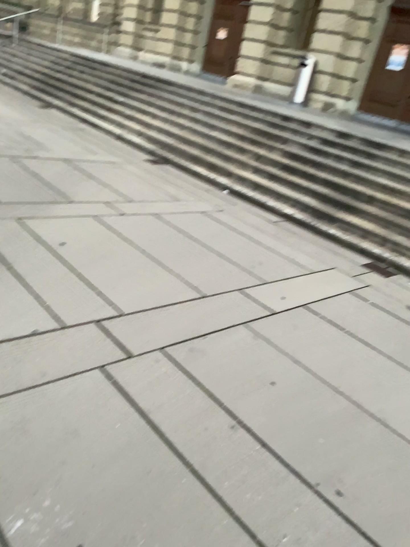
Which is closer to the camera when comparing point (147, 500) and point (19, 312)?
point (147, 500)

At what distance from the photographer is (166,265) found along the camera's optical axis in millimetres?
3885

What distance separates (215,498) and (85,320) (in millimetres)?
1372

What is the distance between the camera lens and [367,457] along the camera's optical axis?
2227 mm

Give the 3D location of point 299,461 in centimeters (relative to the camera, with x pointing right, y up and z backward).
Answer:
(44, -90, -210)

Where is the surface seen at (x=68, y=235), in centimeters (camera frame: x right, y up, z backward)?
(-120, 29, -398)

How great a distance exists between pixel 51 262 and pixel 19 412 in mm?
1611

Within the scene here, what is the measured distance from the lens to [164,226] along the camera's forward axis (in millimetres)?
4750

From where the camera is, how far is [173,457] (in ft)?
6.39

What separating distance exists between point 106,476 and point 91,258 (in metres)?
2.13

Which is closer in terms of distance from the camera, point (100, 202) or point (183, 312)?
point (183, 312)

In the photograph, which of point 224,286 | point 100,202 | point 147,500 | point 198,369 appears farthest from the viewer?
point 100,202

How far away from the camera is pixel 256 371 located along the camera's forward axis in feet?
8.84

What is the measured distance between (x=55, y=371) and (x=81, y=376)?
13 centimetres

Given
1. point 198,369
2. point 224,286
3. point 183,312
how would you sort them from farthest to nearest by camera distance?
1. point 224,286
2. point 183,312
3. point 198,369

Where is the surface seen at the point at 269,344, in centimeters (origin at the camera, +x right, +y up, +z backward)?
(43, -51, -303)

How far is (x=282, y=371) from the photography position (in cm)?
276

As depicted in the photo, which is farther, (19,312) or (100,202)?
(100,202)

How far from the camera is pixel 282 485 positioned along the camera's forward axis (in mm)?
1948

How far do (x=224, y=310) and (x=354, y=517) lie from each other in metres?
1.70

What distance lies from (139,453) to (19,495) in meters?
0.49

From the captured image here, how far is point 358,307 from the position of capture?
3955mm

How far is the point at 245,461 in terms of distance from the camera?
2.03m
